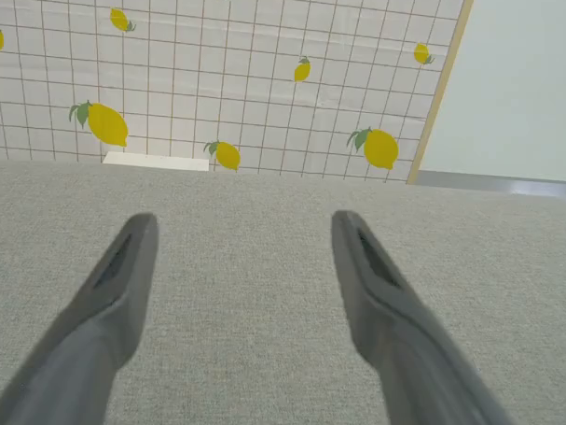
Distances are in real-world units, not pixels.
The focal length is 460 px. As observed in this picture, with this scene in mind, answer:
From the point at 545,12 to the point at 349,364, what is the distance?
3.760ft

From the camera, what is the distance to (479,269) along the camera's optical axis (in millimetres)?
373

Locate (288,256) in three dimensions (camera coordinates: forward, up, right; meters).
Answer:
(0.344, -0.032, 0.003)

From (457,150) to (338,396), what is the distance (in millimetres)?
1129

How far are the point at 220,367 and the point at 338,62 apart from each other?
78.2cm

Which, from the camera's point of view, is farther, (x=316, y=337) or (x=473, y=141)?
(x=473, y=141)

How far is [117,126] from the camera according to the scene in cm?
91.2

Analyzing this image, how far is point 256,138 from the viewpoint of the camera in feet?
3.19

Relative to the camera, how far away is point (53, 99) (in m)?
0.86

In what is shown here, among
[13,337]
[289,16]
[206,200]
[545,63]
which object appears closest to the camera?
[13,337]

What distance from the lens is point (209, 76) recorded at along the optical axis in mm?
887

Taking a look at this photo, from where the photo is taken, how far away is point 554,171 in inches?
52.87

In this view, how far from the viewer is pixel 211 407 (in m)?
0.23

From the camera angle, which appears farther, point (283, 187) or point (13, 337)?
point (283, 187)

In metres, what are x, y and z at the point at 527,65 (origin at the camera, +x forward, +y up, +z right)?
(1.162, 0.359, 0.589)

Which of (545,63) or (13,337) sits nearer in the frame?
(13,337)

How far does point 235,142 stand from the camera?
3.185 feet

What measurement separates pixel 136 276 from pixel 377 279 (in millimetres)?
47

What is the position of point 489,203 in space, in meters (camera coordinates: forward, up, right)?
(0.501, 0.011, 0.212)

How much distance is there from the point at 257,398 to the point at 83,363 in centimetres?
18.3

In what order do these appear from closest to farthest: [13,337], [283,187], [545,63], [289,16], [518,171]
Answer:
[13,337] → [283,187] → [289,16] → [545,63] → [518,171]

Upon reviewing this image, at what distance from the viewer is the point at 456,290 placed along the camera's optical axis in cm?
34.3

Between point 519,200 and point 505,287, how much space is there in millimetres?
209
